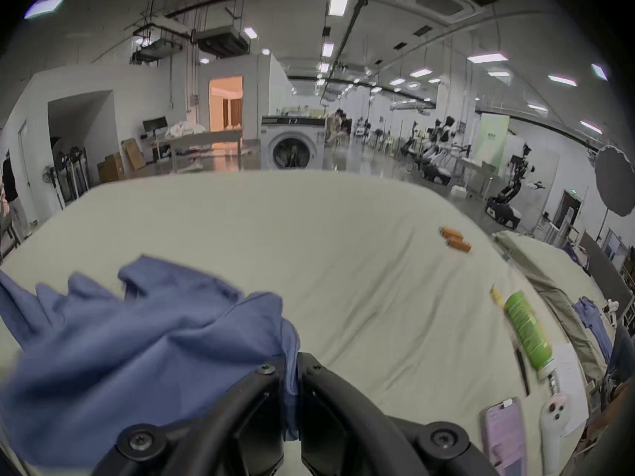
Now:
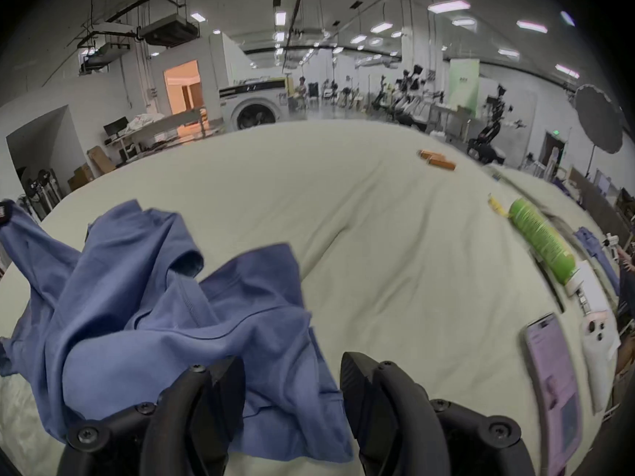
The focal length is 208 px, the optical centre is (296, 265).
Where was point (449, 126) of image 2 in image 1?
[472, 182]
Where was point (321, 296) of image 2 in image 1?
[348, 371]
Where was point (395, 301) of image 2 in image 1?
[398, 381]
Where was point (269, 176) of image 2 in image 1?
[310, 243]
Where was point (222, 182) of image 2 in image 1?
[267, 238]
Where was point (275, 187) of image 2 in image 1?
[316, 258]
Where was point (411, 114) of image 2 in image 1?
[437, 166]
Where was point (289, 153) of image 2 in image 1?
[327, 217]
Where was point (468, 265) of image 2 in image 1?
[458, 355]
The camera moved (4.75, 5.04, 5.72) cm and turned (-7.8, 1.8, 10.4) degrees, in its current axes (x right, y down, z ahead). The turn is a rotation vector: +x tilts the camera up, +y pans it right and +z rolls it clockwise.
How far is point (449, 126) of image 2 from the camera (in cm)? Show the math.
In image 1: (472, 182)
Lens distortion: too large to triangulate
Depth ≈ 352.5 cm
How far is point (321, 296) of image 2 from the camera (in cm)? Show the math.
In image 1: (348, 371)
Lens distortion: too large to triangulate
Depth ≈ 15.9 cm
